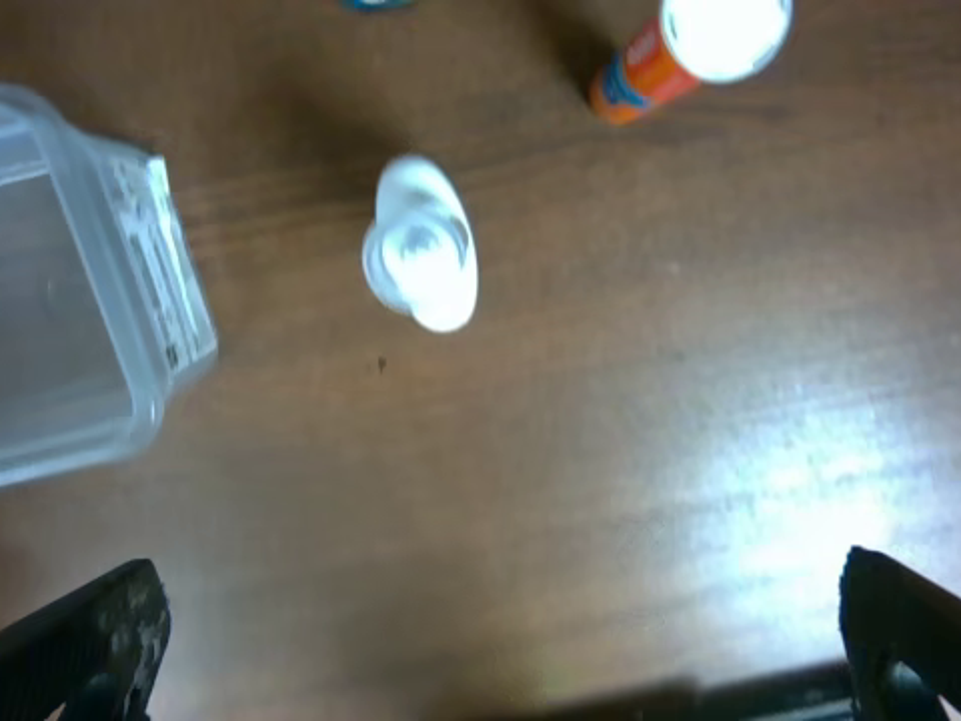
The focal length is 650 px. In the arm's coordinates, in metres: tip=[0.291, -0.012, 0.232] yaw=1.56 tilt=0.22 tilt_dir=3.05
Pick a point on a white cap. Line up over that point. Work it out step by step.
White cap: pixel (417, 249)
Going straight down, the gripper lands at: (470, 327)
Gap right in the picture ≈ -0.015 m
Gap up in the picture ≈ 0.046 m
Picture right, in the arm's axes = (cos(yaw), sin(yaw)) = (cos(1.56), sin(1.56)) = (0.011, 1.000)
Picture up, in the arm's axes = (-sin(yaw), cos(yaw)) = (-1.000, 0.011)
Move = gap right × picture right + gap up × picture up = -0.015 × (0.011, 1.000) + 0.046 × (-1.000, 0.011) = (-0.046, -0.014) m
New position = tip + move = (0.291, -0.012) + (-0.046, -0.014) = (0.245, -0.026) m
Distance to move = √((-0.046)² + (-0.014)²) = 0.048 m
Lined up already (within 0.02 m)? 0.048 ≥ 0.02, so no
